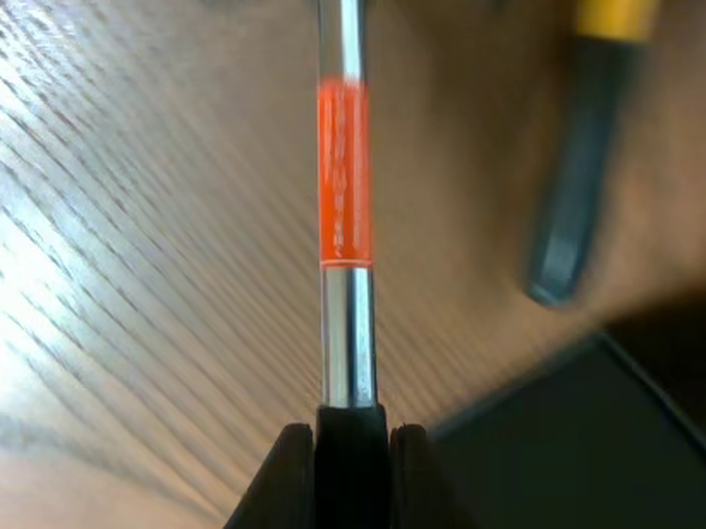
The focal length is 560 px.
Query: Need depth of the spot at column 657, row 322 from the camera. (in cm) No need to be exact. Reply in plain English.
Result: The spot at column 657, row 322 is at a depth of 20 cm.
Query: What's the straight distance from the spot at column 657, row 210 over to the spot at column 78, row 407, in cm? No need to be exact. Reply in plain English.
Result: In the real scene, the spot at column 657, row 210 and the spot at column 78, row 407 are separated by 20 cm, point to point.
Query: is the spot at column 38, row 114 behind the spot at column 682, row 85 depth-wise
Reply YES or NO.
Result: NO.
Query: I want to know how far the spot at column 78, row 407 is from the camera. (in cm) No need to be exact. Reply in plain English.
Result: Along the camera's viewing axis, the spot at column 78, row 407 is 18 cm out.
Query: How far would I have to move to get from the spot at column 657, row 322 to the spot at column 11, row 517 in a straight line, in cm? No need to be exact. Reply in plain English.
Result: Taking depth into account, the spot at column 657, row 322 and the spot at column 11, row 517 are 24 cm apart.
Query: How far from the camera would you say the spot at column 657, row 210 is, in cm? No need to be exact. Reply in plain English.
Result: The camera sees the spot at column 657, row 210 at a depth of 18 cm.
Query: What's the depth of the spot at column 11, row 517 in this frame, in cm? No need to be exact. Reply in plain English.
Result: The distance from the camera to the spot at column 11, row 517 comes out to 20 cm.
